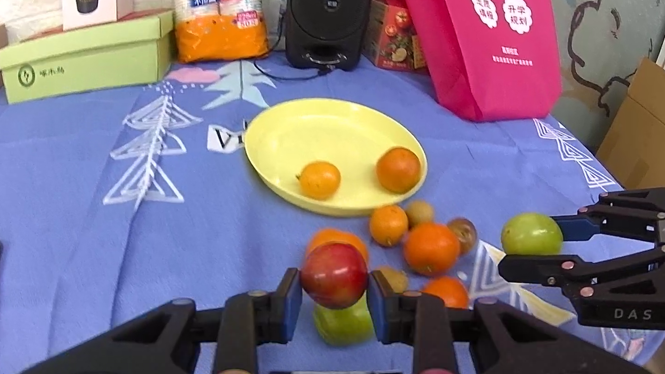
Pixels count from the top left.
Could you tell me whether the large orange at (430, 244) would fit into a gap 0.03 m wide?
no
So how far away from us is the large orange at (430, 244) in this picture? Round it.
about 0.24 m
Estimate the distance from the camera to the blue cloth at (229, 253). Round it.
about 0.25 m
